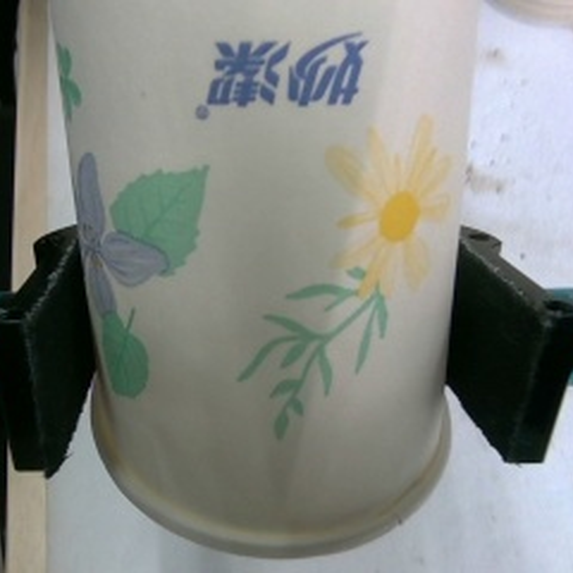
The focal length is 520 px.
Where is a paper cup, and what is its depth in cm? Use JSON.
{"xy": [263, 239], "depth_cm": 7.0}
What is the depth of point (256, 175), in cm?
6.8
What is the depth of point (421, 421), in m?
0.088
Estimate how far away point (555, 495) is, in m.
0.164
